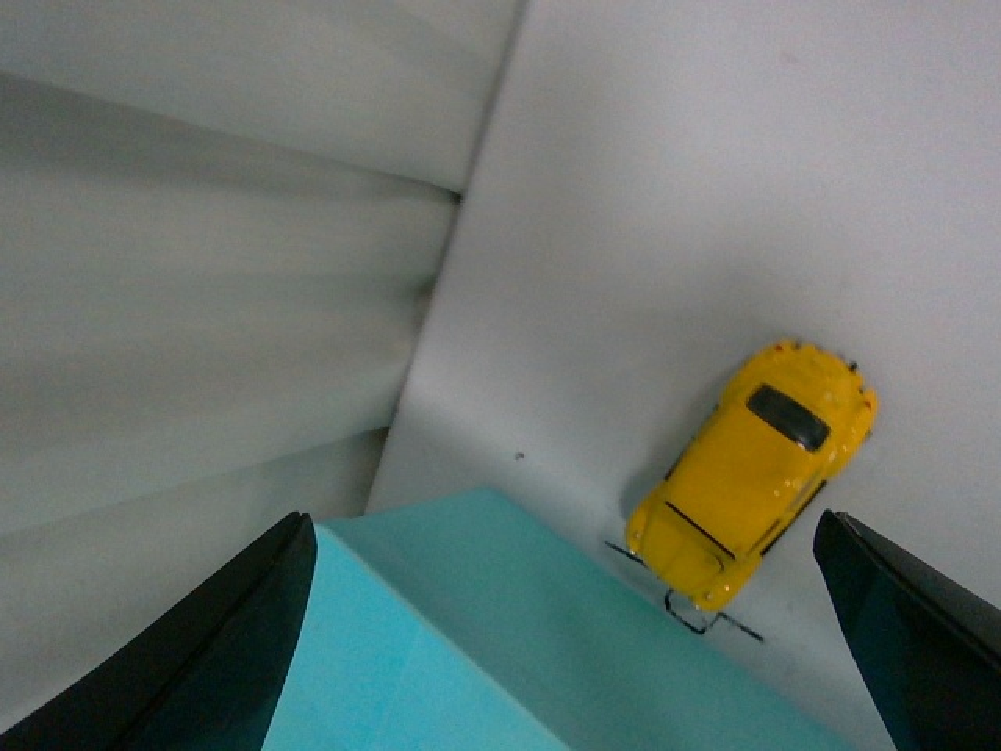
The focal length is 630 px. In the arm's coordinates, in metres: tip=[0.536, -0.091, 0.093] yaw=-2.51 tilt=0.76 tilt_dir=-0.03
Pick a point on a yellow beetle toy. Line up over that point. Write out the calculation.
Yellow beetle toy: pixel (754, 467)
Going straight down, the gripper lands at: (753, 429)
Gap right in the image ≈ 0.001 m
Gap up in the image ≈ -0.012 m
Image right, in the arm's axes = (cos(yaw), sin(yaw)) = (cos(-2.51), sin(-2.51)) = (-0.807, -0.590)
Image up, in the arm's axes = (-sin(yaw), cos(yaw)) = (0.590, -0.807)
Move = gap right × image right + gap up × image up = 0.001 × (-0.807, -0.590) + (-0.012) × (0.590, -0.807) = (-0.008, 0.009) m
New position = tip + move = (0.536, -0.091) + (-0.008, 0.009) = (0.528, -0.082) m
Distance to move = √((-0.008)² + 0.009²) = 0.012 m
Already lined up (within 0.02 m)? 0.012 < 0.02, so yes
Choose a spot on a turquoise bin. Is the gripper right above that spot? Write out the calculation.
Turquoise bin: pixel (501, 642)
Going straight down, the gripper lands at: (753, 429)
Gap right in the image ≈ -0.059 m
Gap up in the image ≈ -0.069 m
Image right, in the arm's axes = (cos(yaw), sin(yaw)) = (cos(-2.51), sin(-2.51)) = (-0.807, -0.590)
Image up, in the arm's axes = (-sin(yaw), cos(yaw)) = (0.590, -0.807)
Move = gap right × image right + gap up × image up = -0.059 × (-0.807, -0.590) + (-0.069) × (0.590, -0.807) = (0.007, 0.090) m
New position = tip + move = (0.536, -0.091) + (0.007, 0.090) = (0.543, -0.001) m
Distance to move = √(0.007² + 0.090²) = 0.090 m
Lined up (within 0.02 m)? 0.090 ≥ 0.02, so no
